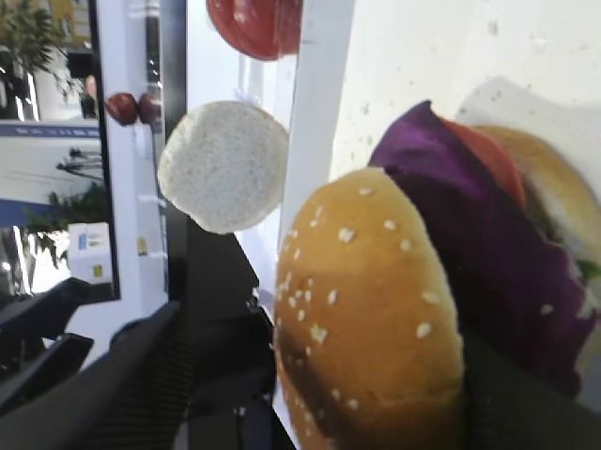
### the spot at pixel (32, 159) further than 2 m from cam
Yes

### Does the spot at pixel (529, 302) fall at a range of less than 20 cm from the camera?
Yes

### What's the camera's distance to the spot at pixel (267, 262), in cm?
40.5 cm

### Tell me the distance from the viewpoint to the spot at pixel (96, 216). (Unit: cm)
453.1 cm

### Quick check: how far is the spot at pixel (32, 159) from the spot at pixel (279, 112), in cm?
481.0 cm

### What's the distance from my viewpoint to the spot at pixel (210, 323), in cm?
48.5 cm

